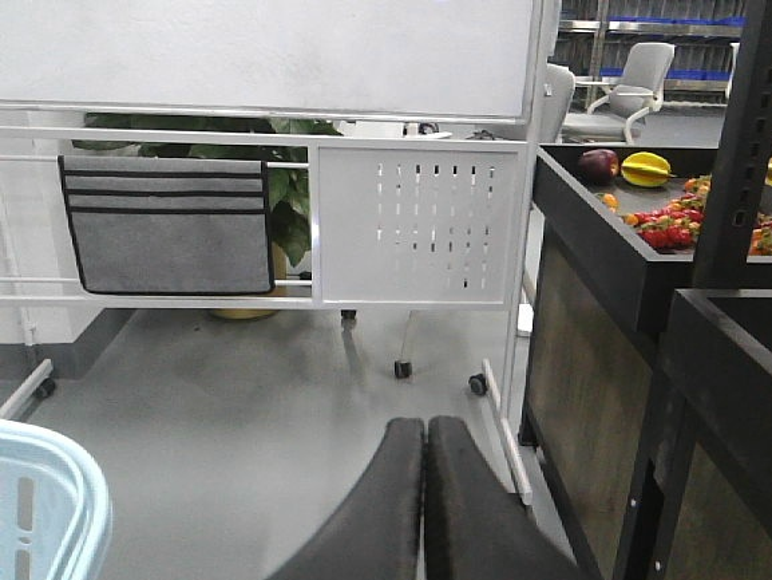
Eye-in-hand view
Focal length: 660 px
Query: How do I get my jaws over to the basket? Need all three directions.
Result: left by 18.1 cm, down by 14.0 cm, forward by 17.3 cm
